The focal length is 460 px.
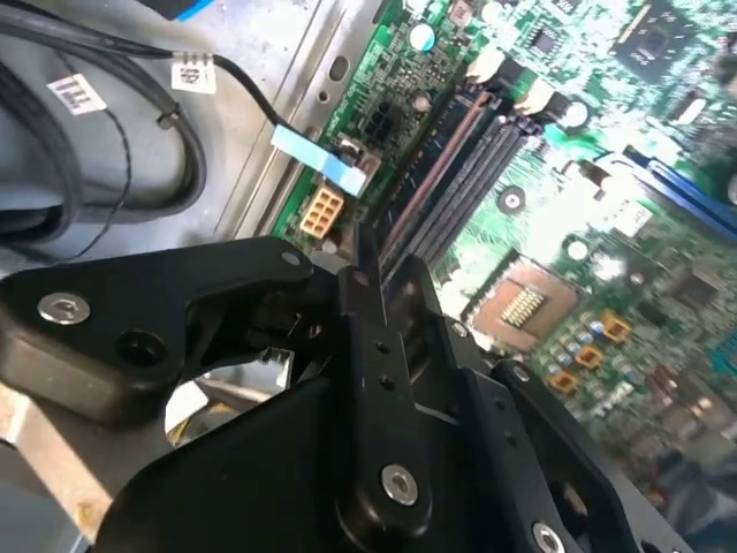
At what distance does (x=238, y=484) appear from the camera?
0.060 metres

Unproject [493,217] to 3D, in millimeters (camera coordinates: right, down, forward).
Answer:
(53, -25, 192)

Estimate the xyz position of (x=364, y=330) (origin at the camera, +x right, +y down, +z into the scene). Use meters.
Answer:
(-0.001, 0.011, 0.094)

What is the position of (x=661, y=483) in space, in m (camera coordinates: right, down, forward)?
(0.151, 0.106, 0.231)

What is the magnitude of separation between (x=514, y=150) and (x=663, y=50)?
0.062 metres

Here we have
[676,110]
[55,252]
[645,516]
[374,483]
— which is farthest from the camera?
[55,252]

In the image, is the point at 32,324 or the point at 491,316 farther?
the point at 491,316

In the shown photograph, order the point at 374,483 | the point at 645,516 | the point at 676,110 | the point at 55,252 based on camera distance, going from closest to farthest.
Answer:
the point at 374,483 → the point at 645,516 → the point at 676,110 → the point at 55,252

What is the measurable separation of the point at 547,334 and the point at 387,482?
7.14 inches

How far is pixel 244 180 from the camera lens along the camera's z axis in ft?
0.634

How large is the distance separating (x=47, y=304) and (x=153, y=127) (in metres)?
0.139

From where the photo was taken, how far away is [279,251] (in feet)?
0.358

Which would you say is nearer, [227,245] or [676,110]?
[227,245]

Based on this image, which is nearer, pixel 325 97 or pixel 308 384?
pixel 308 384

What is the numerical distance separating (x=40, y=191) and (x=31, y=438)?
166mm

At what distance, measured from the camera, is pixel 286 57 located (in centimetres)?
17.2

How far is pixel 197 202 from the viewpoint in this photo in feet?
0.649

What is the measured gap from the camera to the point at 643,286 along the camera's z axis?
211mm

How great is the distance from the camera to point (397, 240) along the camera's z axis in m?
0.164

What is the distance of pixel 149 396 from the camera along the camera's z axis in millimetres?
64

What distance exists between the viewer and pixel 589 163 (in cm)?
18.2

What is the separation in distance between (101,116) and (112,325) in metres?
0.147
